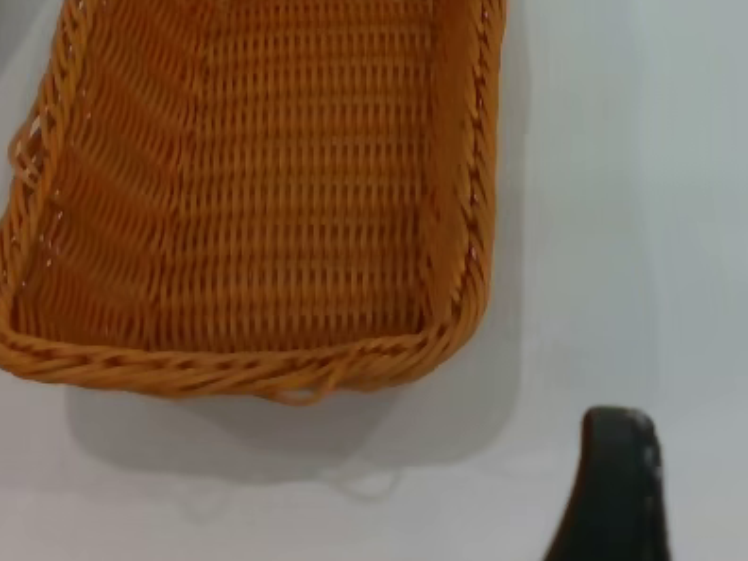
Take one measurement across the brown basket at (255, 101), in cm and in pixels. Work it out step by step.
Actual span ≈ 19.7 cm
Edge pixels: (41, 85), (496, 125)
Span in pixels = √((496 − 41)² + (125 − 85)²) = 457 px
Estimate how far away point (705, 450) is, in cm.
47.3
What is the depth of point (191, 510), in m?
0.47
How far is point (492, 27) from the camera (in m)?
0.50
